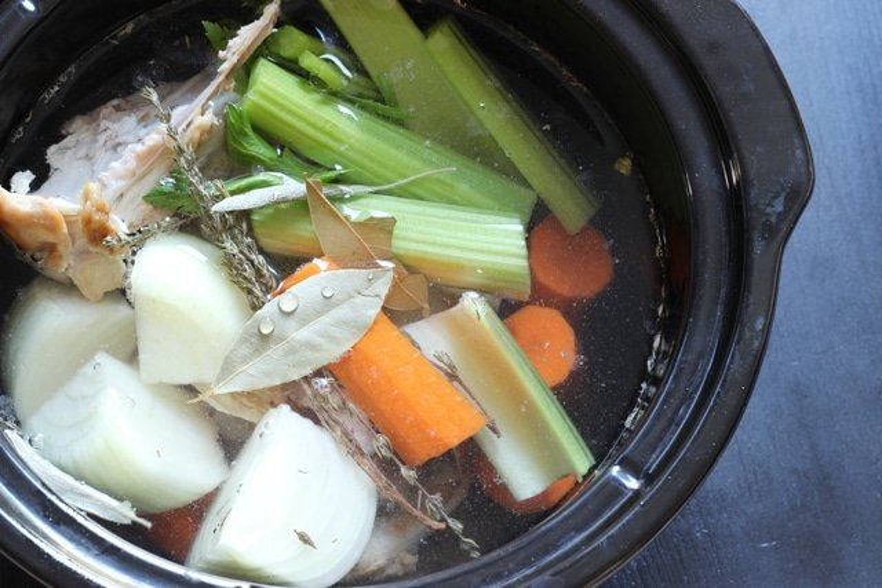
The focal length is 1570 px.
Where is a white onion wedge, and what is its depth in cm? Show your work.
Position in the image: (130, 438)
Endpoints: (47, 402), (223, 477)
Size in pixels = sqrt((223 - 47)^2 + (477 - 402)^2) = 191 px
Physical size ≈ 6.7 cm
Distance from the camera = focal length * physical size / size in pixels = 1570 * 6.7 / 191 = 55.1 cm
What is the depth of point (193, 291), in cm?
54.8
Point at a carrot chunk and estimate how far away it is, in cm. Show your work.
Position in the image: (401, 390)
Endpoints: (296, 271), (454, 445)
Size in pixels = sqrt((454 - 296)^2 + (445 - 271)^2) = 235 px
Physical size ≈ 8.3 cm
Distance from the camera = focal length * physical size / size in pixels = 1570 * 8.3 / 235 = 55.5 cm
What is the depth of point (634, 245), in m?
0.58
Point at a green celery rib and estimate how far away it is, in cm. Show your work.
Position in the image: (372, 145)
Endpoints: (245, 92), (529, 211)
Size in pixels = sqrt((529 - 245)^2 + (211 - 92)^2) = 308 px
Physical size ≈ 11.3 cm
Distance from the camera = focal length * physical size / size in pixels = 1570 * 11.3 / 308 = 57.6 cm
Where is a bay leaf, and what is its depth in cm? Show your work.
Position in the image: (303, 329)
Endpoints: (212, 389), (392, 271)
Size in pixels = sqrt((392 - 212)^2 + (389 - 271)^2) = 215 px
Physical size ≈ 7.4 cm
Distance from the camera = focal length * physical size / size in pixels = 1570 * 7.4 / 215 = 54.0 cm
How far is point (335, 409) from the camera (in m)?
0.55
